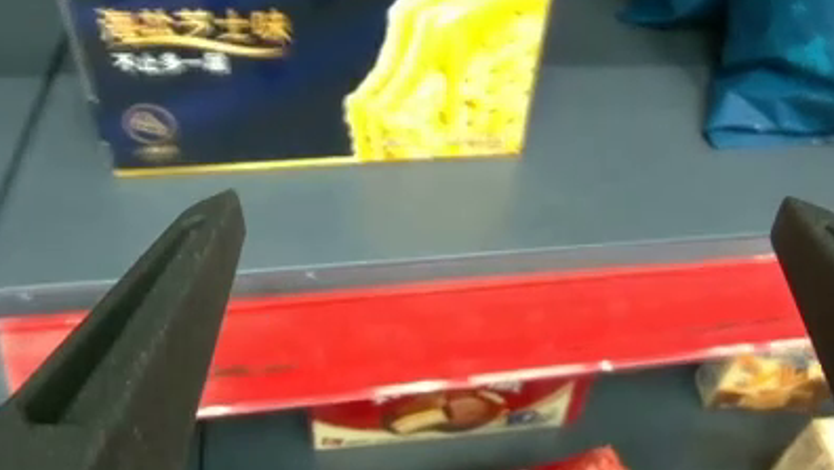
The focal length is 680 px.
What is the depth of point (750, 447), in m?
0.708
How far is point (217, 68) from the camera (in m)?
0.243
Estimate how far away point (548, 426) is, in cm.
69.2
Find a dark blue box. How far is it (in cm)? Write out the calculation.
Pixel: (300, 30)
Endpoints: (62, 15), (548, 15)
Span in the image = 548 - 62 = 486 px
Physical span ≈ 16.8 cm
Depth = focal length × physical span / span in the image = 680 × 16.8 / 486 = 23.5 cm
